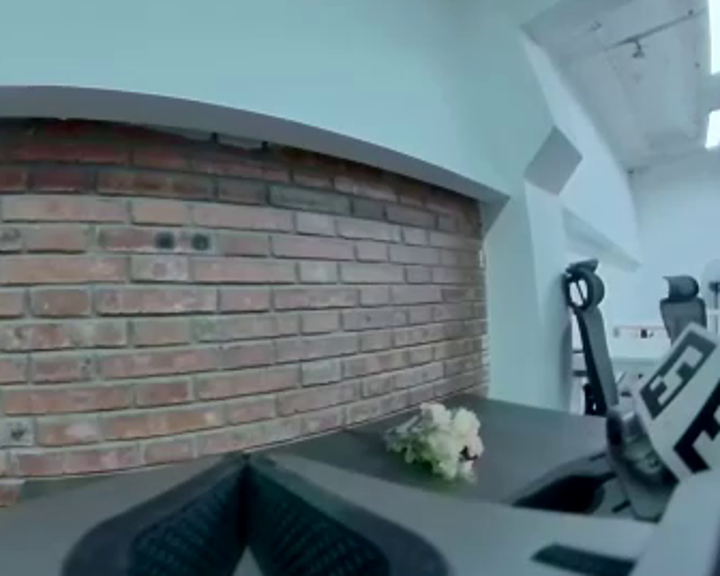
From where this photo was taken, how far away is the brick wall seen at x=101, y=309? (Unit: cm) I'd say 43.6 cm.
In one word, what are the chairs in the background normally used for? Sitting
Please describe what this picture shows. The picture shows a bunch of pale flowers lying on a dark surface in front of a recessed brick wall, with dark gripper fingers in the foreground, a black-and-white patterned object on the right and office-style chairs in the background.
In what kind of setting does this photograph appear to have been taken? It appears to have been taken indoors, in an office-like room.
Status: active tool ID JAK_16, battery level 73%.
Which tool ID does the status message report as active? The active tool ID is JAK_16.
